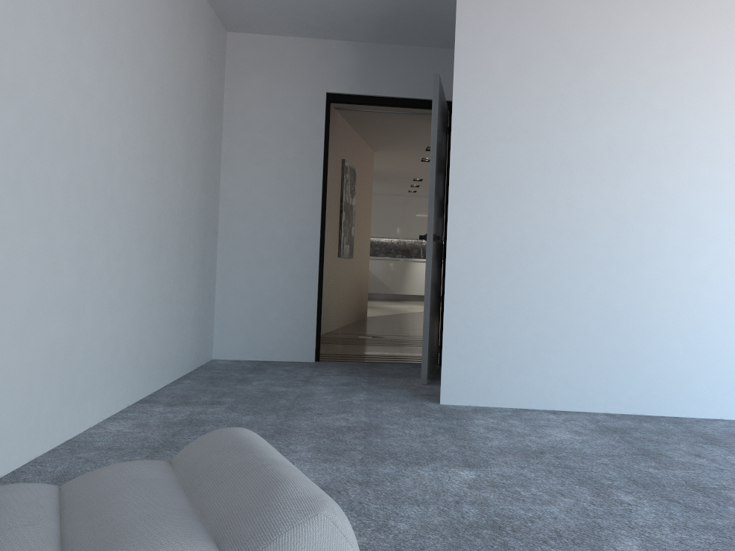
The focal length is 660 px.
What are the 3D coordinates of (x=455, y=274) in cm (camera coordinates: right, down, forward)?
(49, -1, 363)

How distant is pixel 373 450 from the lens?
2.70 metres

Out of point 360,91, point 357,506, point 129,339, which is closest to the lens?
point 357,506

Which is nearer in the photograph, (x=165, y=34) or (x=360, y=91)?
(x=165, y=34)

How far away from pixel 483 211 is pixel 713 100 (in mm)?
1396

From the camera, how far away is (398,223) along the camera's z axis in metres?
15.8

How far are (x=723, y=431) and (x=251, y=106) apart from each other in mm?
3930

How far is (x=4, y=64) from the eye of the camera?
88.0 inches

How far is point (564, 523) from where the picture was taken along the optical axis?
1929 millimetres

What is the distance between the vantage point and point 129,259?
11.1ft

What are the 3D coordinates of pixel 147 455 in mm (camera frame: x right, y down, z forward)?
(-825, 681, 2607)

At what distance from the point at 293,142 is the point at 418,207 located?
1078cm

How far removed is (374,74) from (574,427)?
3186 mm

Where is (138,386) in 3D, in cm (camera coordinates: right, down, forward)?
(-118, 57, 358)

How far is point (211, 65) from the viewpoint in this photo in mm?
4720

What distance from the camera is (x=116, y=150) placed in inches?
124

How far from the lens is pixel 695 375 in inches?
134

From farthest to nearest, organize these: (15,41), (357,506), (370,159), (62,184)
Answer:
(370,159)
(62,184)
(15,41)
(357,506)

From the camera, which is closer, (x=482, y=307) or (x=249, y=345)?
(x=482, y=307)

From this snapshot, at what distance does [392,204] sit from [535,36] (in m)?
12.2

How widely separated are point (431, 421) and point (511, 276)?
36.8 inches

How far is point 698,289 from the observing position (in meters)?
3.41

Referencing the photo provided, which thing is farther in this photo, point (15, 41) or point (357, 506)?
point (15, 41)
